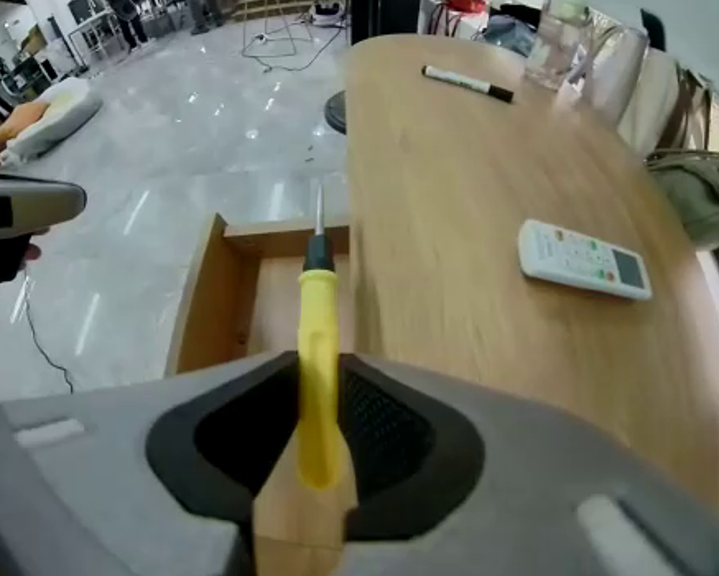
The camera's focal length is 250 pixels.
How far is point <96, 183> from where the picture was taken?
Depth: 74.4 cm.
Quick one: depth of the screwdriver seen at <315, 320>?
11.5 cm from the camera.
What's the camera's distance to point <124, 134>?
87.8 cm or so.
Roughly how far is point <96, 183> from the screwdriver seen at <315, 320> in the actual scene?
Around 149.6 cm, point to point.
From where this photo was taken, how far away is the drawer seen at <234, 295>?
Around 27.1 cm.
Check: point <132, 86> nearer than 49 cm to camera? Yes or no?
no
